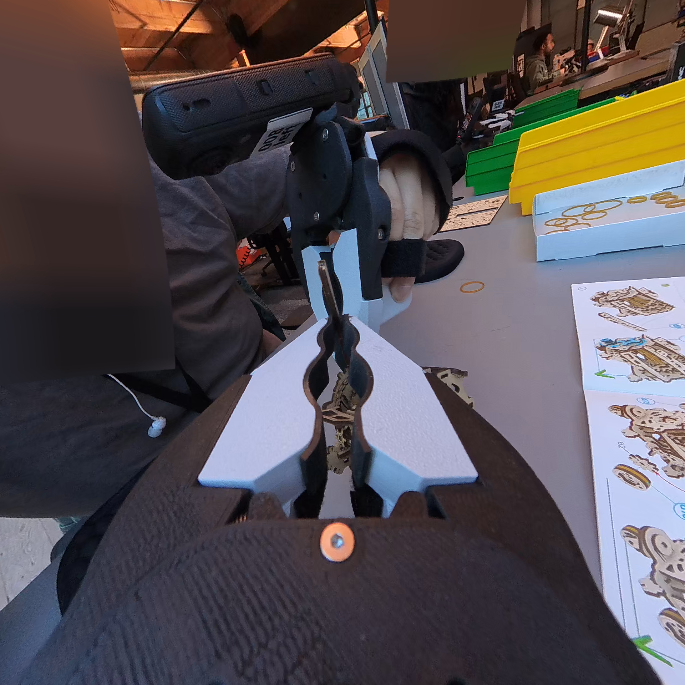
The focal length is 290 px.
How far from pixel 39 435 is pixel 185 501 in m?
0.28

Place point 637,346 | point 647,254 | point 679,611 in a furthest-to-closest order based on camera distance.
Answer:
point 647,254
point 637,346
point 679,611

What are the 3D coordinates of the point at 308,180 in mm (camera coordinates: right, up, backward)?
(-21, 101, -179)

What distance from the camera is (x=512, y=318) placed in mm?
291

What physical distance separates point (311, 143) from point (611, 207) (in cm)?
47.6

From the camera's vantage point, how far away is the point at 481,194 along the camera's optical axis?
0.73 metres

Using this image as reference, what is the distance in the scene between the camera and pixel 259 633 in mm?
41

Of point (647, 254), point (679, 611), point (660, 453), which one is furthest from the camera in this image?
point (647, 254)

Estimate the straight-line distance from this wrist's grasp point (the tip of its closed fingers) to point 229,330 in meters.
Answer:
0.24

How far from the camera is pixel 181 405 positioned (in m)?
0.32

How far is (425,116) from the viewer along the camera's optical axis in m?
1.08

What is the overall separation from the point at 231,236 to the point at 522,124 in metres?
1.53

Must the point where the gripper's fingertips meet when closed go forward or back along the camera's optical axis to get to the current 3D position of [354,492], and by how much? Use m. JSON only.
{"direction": "forward", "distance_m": 0.043}

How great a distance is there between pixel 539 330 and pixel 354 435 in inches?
10.35

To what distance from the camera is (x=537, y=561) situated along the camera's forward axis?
0.05m

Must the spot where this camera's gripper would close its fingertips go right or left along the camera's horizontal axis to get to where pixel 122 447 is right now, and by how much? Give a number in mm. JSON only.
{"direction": "left", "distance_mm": 211}

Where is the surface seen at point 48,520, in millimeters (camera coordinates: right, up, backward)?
(-1308, -793, -1278)

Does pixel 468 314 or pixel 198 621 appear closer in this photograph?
pixel 198 621

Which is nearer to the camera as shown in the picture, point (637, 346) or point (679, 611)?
point (679, 611)

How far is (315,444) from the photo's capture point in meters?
0.07

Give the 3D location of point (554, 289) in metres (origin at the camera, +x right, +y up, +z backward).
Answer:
(0.227, 0.057, -0.307)

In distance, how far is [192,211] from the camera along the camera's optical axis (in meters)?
0.32

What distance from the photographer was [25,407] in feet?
0.74

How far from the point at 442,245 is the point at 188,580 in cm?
50.1

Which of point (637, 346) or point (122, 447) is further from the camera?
point (122, 447)

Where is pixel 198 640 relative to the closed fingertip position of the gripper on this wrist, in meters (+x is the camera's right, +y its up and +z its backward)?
(-0.018, -0.055, 0.113)

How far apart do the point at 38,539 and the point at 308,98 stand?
193.9 cm
